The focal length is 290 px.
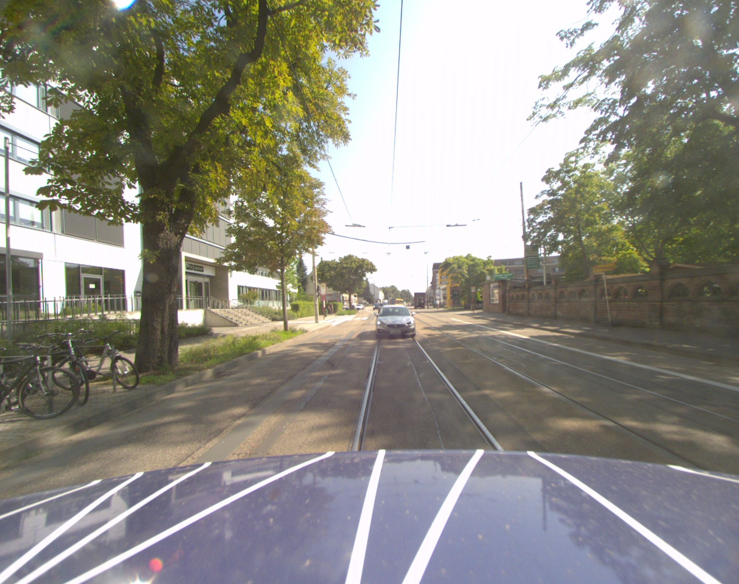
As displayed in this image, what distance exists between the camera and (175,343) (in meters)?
7.02

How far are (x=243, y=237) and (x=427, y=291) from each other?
61.3 metres

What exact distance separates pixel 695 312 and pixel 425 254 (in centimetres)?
1644

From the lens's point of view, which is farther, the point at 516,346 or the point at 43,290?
the point at 43,290

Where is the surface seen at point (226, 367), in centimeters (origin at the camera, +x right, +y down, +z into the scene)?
(-394, 208, 811)

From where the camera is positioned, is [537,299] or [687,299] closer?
[687,299]

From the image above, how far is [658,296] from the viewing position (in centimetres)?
1079

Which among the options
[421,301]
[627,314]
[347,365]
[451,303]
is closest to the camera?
[347,365]

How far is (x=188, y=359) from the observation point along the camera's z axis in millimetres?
8716

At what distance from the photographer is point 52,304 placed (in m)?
13.5

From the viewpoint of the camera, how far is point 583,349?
29.9 feet

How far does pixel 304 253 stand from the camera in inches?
588

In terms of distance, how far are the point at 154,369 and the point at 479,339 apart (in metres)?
10.6

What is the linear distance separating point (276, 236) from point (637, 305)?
653 inches

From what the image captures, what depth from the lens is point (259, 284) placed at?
1579 inches

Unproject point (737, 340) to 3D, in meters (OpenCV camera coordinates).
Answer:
(11.17, 1.46, 8.21)

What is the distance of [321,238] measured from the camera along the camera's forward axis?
15741 millimetres

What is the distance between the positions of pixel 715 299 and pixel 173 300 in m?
16.1

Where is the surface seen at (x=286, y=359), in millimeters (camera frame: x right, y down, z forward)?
(-2667, 2205, 9447)

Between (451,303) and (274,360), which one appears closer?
(274,360)

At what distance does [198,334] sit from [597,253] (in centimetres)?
2539

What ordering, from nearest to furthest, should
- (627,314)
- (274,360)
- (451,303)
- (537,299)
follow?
(274,360), (627,314), (537,299), (451,303)

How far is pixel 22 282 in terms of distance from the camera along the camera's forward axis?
15.6 meters
